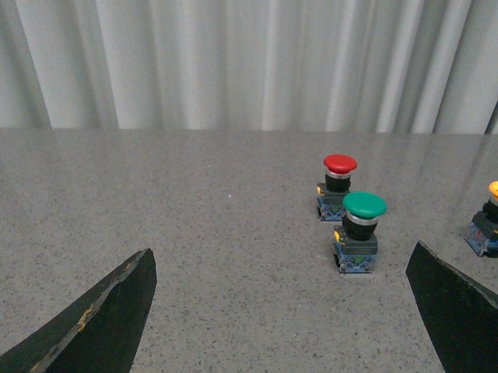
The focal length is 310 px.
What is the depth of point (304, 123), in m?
0.70
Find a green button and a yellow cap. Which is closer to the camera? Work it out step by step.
Green button: at (366, 205), depth ≈ 27.6 cm
Yellow cap: at (493, 186), depth ≈ 31.6 cm
Depths: 27.6 < 31.6
Closer: green button
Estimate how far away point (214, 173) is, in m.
0.49
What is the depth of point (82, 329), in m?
0.06
